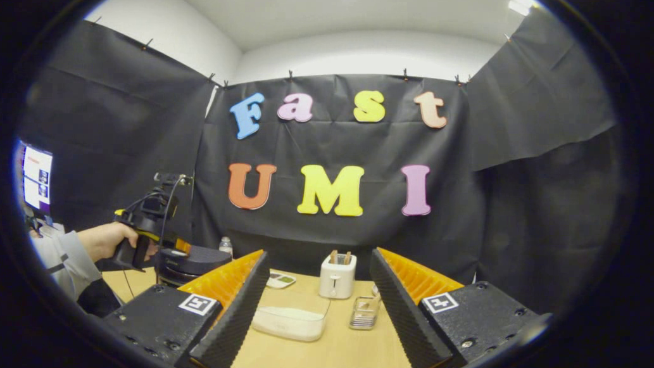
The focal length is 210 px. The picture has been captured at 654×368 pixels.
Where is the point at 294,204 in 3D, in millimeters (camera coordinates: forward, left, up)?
(1146, 187, -133)

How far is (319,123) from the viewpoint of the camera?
1.236 metres

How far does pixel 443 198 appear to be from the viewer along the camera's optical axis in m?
1.011

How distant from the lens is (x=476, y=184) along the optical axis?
3.185 feet

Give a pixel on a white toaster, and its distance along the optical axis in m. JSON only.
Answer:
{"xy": [336, 275], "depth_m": 0.680}

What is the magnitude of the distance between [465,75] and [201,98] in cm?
231.9

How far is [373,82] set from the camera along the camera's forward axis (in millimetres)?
1256

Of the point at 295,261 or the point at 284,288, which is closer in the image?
the point at 284,288

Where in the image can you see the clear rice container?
(290, 323)

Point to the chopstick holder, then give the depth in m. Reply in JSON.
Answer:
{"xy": [363, 312], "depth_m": 0.462}

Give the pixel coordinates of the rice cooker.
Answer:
(192, 261)

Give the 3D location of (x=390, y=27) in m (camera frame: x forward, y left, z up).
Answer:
(1.574, -0.777, 2.012)

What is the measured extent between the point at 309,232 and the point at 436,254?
73.8 cm

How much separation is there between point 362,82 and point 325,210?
3.362ft

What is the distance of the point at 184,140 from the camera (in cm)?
113.5

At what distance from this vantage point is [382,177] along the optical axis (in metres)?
1.104

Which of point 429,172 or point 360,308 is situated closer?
point 360,308

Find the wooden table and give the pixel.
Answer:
(322, 359)

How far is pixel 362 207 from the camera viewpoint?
1084mm

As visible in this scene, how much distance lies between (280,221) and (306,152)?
0.484 metres

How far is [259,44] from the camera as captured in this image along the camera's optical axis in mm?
1930

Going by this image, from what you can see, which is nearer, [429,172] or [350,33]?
[429,172]
